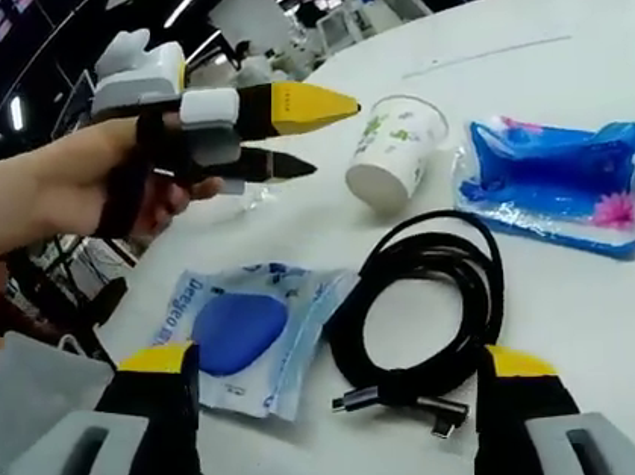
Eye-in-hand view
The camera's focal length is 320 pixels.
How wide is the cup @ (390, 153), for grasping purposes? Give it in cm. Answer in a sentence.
The span of the cup @ (390, 153) from edge to edge is 5.5 cm.
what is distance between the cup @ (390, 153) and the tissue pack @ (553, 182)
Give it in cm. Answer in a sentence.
The estimated distance from the tissue pack @ (553, 182) to the cup @ (390, 153) is 11.8 cm.
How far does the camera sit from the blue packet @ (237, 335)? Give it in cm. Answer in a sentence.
The camera sees the blue packet @ (237, 335) at a depth of 21.6 cm.
